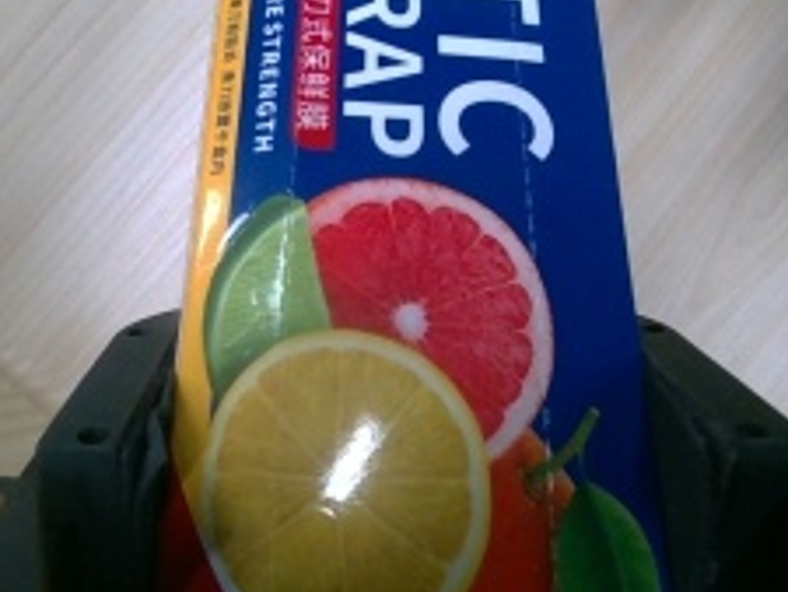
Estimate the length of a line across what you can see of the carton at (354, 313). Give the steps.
Actual span ≈ 5.3 cm
Edge pixels: (187, 313), (632, 313)
Span in the image = 632 - 187 = 445 px
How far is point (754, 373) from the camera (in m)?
0.335
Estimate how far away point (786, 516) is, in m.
0.072
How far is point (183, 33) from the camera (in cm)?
32.8
